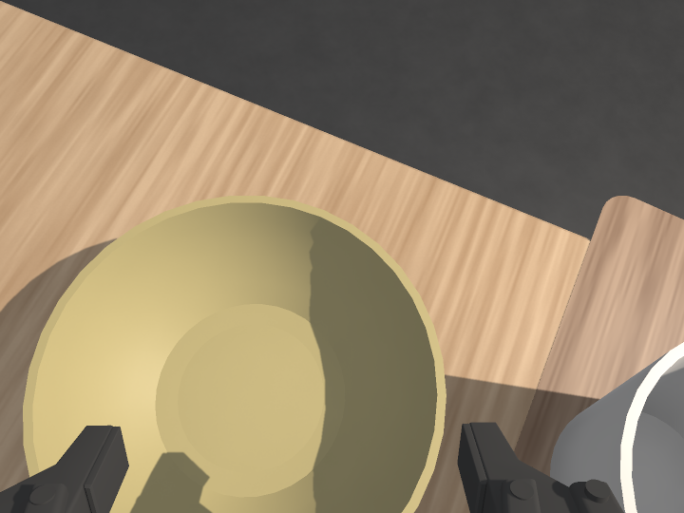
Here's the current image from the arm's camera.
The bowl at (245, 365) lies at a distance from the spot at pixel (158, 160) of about 104 millimetres.
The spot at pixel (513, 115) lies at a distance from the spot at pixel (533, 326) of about 879 millimetres.
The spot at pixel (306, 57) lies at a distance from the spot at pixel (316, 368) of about 934 millimetres.
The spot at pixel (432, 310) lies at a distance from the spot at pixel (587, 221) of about 826 millimetres.
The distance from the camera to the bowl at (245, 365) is 220 millimetres.
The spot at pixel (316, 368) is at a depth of 221 millimetres.
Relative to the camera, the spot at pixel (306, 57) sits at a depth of 1053 millimetres.
